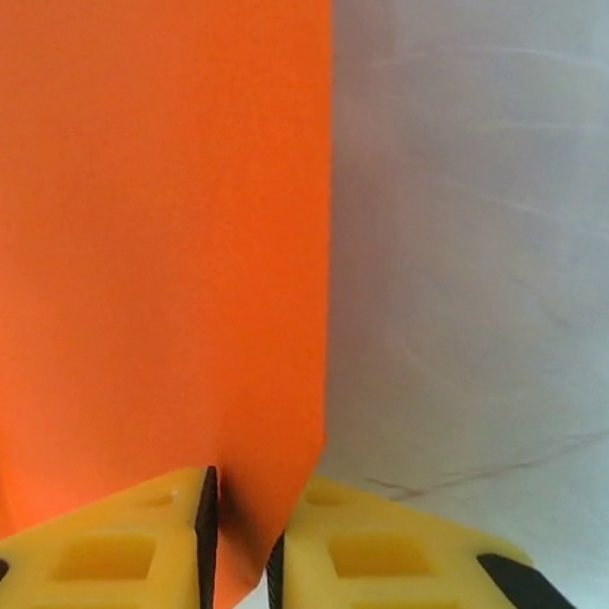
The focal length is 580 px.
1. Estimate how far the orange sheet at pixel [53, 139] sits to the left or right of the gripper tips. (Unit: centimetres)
3.1 to the left
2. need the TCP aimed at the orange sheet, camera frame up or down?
up
